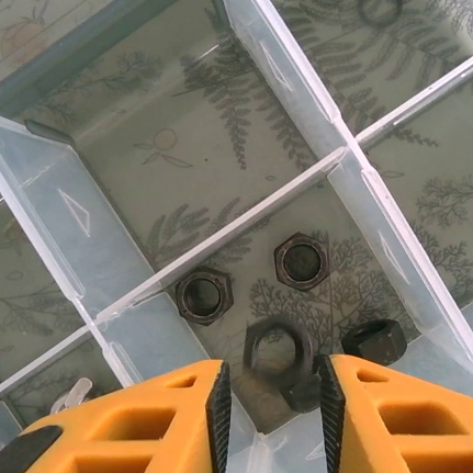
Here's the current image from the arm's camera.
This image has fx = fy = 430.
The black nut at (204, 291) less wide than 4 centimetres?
yep
